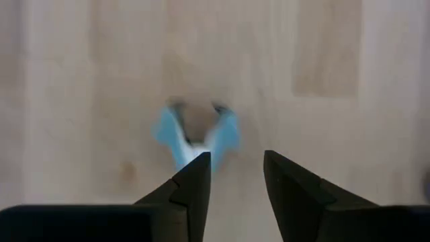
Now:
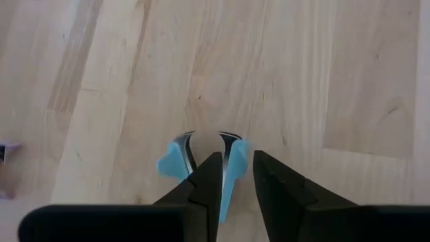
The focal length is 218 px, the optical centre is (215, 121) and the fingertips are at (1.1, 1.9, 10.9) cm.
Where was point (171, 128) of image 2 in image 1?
[152, 91]
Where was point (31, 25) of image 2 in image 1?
out of view
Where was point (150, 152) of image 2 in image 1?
[134, 118]
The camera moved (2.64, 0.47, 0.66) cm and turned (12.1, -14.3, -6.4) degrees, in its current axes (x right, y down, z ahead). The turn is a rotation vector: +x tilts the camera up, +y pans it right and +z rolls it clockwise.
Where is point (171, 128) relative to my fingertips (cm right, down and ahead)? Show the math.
In image 1: (152, 91)
Lens distortion: small
With the camera's turn undone = (152, 91) rotated by (-12.1, 14.3, 6.4) degrees = (209, 134)
Parallax in x = 209 - 171 = 38 px
Pixels from centre = 209 - 215 = -6 px
Depth = (focal length * move right - pixels from centre * move ahead) / parallax = (218 * 2.64 - (-6) * 0.66) / 38 = (575.52 - (-3.96)) / 38 = 579.48 / 38 = 15.2 cm
Right of the camera = (x - centre x) * depth / focal length = (171 - 215) * 15.2 / 218 = -3.1 cm
Down from the camera = (y - centre y) * depth / focal length = (128 - 121) * 15.2 / 218 = 0.5 cm
From the fingertips = (right, down, depth) - fingertips = (-3.1, 0.5, 15.2) - (1.1, 1.9, 10.9) = (-4.2, -1.4, 4.3) cm
Between the fingers? no
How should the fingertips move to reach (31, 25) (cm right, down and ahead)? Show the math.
In image 1: out of view, so can't triangulate
Estimated depth ~ 20.4 cm
Right of the camera ~ -17.5 cm
Down from the camera ~ -9.1 cm
From the fingertips = (right, down, depth) - fingertips = (-17.5, -9.1, 20.4) - (1.1, 1.9, 10.9) = (-18.6, -11.0, 9.5) cm
Between the fingers? no
